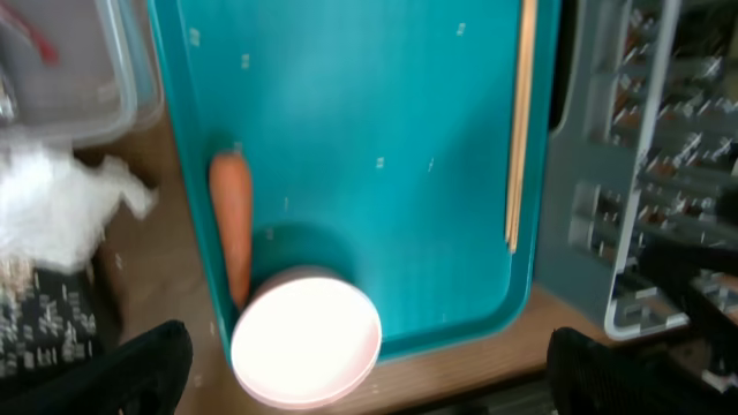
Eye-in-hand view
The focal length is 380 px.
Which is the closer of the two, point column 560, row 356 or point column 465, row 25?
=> Looks like point column 560, row 356.
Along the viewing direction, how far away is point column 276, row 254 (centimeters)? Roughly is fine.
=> I'd estimate 32 centimeters.
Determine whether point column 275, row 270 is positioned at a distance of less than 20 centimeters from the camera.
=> no
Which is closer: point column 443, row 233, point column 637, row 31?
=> Pretty sure it's point column 637, row 31.
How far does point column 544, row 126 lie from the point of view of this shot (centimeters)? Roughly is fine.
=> The depth is 33 centimeters.
